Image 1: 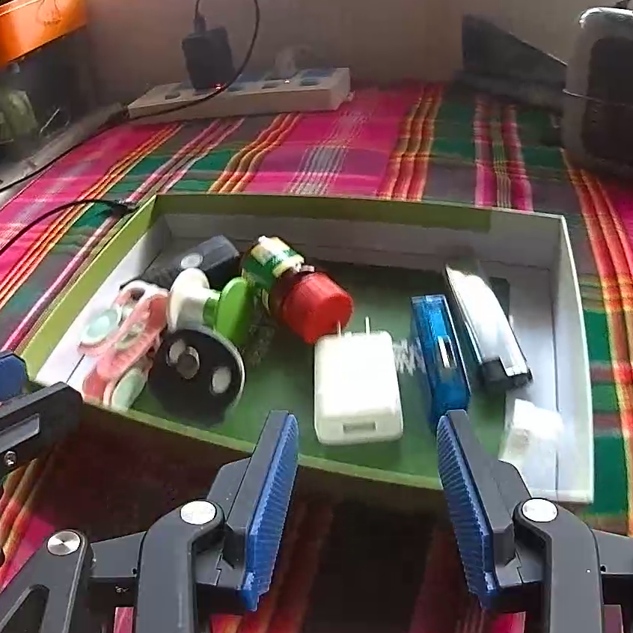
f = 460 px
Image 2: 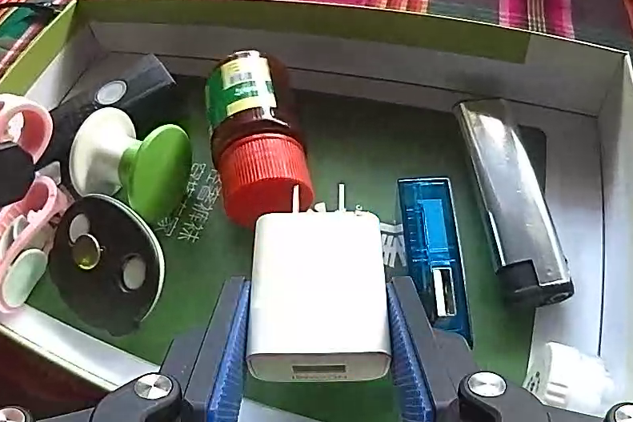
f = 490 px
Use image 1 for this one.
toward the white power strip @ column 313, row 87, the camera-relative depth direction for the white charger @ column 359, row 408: farther
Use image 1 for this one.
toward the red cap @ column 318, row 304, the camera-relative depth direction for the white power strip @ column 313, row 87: closer
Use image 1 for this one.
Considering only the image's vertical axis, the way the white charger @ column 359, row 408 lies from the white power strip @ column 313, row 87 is down.
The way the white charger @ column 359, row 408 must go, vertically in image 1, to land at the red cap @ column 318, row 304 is up.
